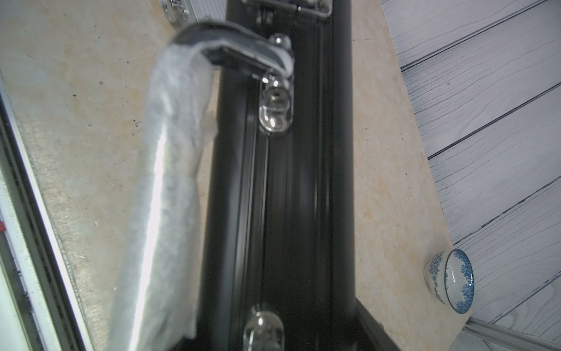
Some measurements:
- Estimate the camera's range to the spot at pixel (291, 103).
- 6.9 cm from the camera.
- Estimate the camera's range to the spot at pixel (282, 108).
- 6.8 cm from the camera.
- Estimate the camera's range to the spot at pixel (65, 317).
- 19.1 cm from the camera.
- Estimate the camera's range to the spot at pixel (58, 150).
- 20.1 cm from the camera.
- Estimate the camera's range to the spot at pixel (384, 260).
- 37.6 cm from the camera.
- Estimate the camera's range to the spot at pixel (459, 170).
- 47.2 cm from the camera.
